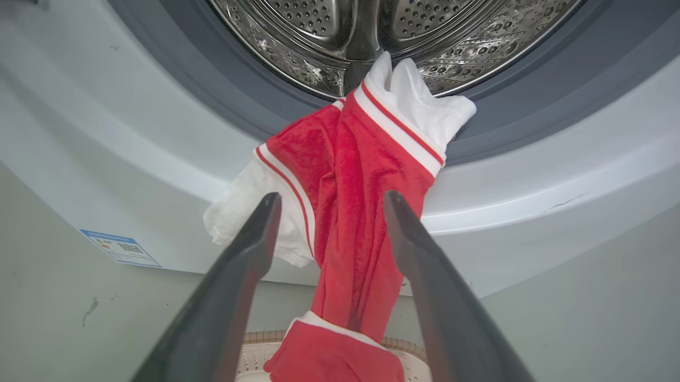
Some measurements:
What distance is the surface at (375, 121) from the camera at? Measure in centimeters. 18.9 cm.
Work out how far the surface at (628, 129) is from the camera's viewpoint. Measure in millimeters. 184 mm.
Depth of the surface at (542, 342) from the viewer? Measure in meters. 0.489 m.
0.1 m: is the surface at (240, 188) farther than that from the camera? Yes.
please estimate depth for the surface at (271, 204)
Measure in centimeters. 10.0 cm.
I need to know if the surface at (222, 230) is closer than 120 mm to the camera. No.
